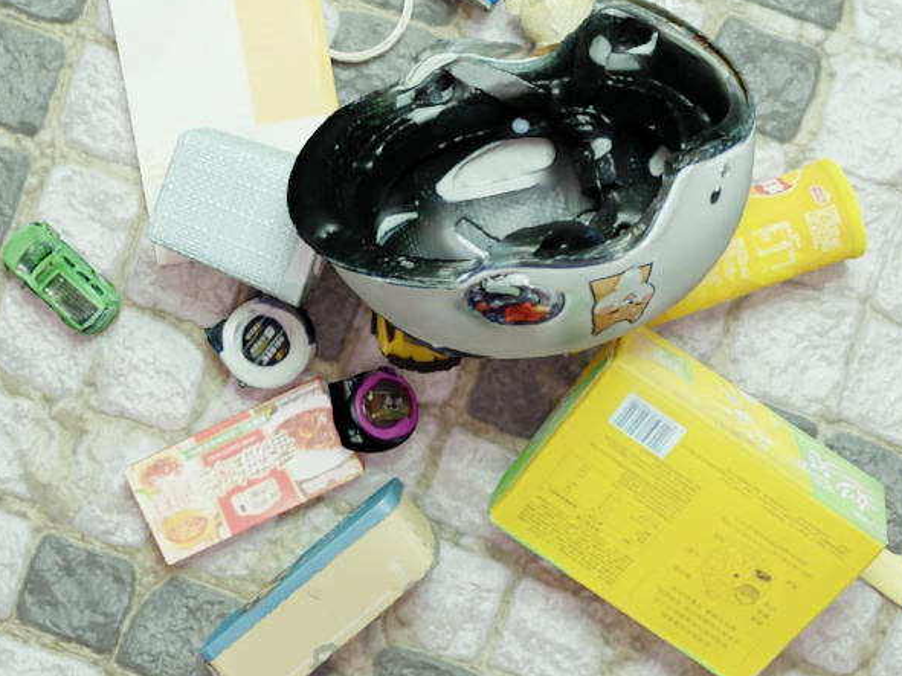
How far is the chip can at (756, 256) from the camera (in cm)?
94.2
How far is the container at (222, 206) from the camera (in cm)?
93.0
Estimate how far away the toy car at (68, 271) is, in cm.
97.4
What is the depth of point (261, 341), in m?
0.955
